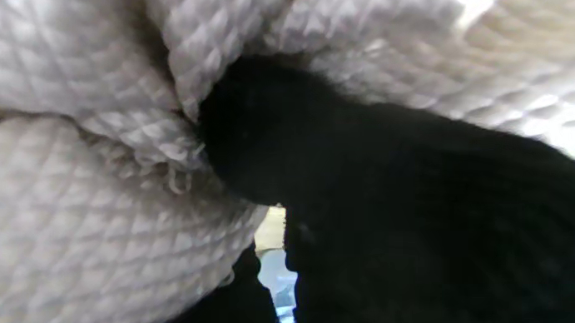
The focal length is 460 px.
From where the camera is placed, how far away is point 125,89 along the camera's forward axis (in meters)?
0.071

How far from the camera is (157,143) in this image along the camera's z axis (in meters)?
0.076

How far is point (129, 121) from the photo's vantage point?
0.073 metres

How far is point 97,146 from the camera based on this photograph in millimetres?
72
